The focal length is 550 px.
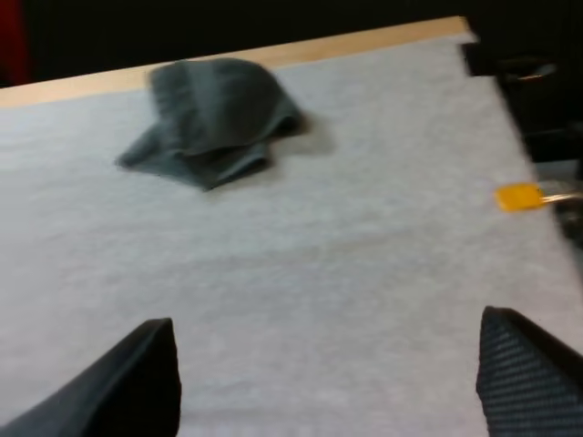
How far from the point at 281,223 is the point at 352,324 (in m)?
0.119

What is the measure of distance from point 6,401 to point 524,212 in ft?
1.348

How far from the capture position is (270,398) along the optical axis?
1.204 feet

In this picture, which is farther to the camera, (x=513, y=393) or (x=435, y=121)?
(x=435, y=121)

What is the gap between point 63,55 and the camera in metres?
1.151

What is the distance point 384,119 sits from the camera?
1.749 ft

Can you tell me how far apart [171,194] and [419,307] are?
0.257 m

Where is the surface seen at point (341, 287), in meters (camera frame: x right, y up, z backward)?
(0.032, -0.045, -0.417)

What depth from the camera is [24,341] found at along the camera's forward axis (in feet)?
1.431

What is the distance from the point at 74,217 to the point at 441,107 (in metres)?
0.362

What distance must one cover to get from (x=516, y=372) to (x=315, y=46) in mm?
593

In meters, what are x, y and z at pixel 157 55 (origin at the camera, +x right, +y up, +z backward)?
(-0.263, 0.320, -1.041)

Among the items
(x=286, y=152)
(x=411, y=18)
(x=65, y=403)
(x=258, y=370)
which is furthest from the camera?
(x=411, y=18)

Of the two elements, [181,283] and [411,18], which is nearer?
[181,283]

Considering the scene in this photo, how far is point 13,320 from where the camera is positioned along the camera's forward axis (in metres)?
0.454

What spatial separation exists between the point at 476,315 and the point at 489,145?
6.72 inches

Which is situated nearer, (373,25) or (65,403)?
(65,403)

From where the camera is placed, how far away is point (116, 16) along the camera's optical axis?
1.035 metres

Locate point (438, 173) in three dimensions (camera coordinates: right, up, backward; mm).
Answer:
(120, 46, -475)

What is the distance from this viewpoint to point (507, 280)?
0.399m

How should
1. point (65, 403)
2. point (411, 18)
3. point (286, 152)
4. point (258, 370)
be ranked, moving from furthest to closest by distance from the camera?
point (411, 18)
point (286, 152)
point (258, 370)
point (65, 403)

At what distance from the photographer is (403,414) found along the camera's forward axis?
1.157 feet

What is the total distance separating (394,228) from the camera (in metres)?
0.446
